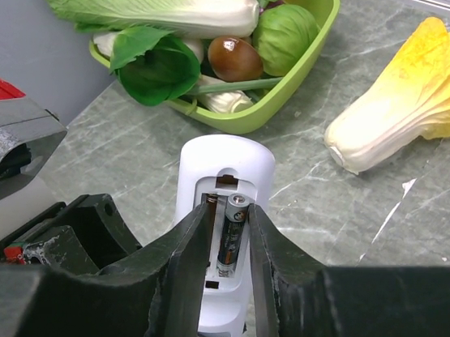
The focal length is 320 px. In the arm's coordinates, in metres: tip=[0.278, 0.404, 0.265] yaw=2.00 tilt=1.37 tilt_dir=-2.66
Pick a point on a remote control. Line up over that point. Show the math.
Remote control: pixel (225, 162)
Going straight down, the gripper lands at: (228, 211)
Gap right in the image ≈ 0.003 m
Gap up in the image ≈ 0.018 m
Image right, in the arm's axes = (cos(yaw), sin(yaw)) = (cos(2.00), sin(2.00)) = (-0.416, 0.909)
Image up, in the arm's axes = (-sin(yaw), cos(yaw)) = (-0.909, -0.416)
Move = gap right × image right + gap up × image up = 0.003 × (-0.416, 0.909) + 0.018 × (-0.909, -0.416) = (-0.018, -0.005) m
New position = tip + move = (0.278, 0.404) + (-0.018, -0.005) = (0.260, 0.399) m
Distance to move = √((-0.018)² + (-0.005)²) = 0.019 m
Lined up to begin with (within 0.02 m)? 0.019 < 0.02, so yes
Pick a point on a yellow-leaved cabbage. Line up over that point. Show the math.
Yellow-leaved cabbage: pixel (412, 93)
Going straight down, the gripper lands at: (228, 211)
Gap right in the image ≈ 0.159 m
Gap up in the image ≈ 0.188 m
Image right, in the arm's axes = (cos(yaw), sin(yaw)) = (cos(2.00), sin(2.00)) = (-0.416, 0.909)
Image up, in the arm's axes = (-sin(yaw), cos(yaw)) = (-0.909, -0.416)
Move = gap right × image right + gap up × image up = 0.159 × (-0.416, 0.909) + 0.188 × (-0.909, -0.416) = (-0.237, 0.066) m
New position = tip + move = (0.278, 0.404) + (-0.237, 0.066) = (0.041, 0.470) m
Distance to move = √((-0.237)² + 0.066²) = 0.246 m
Lined up to begin with (within 0.02 m)? 0.246 ≥ 0.02, so no
